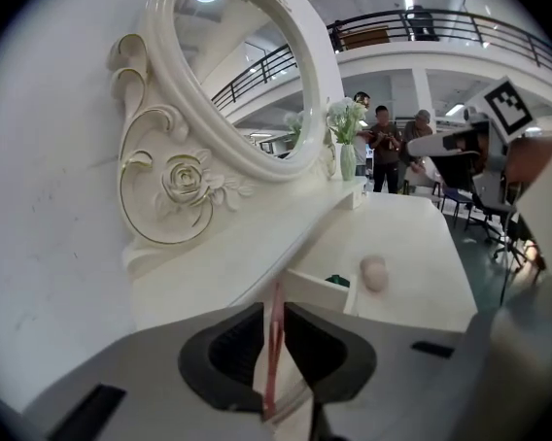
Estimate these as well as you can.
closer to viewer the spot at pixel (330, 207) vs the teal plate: Teal plate not visible.
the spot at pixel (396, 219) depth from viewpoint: 366 mm.
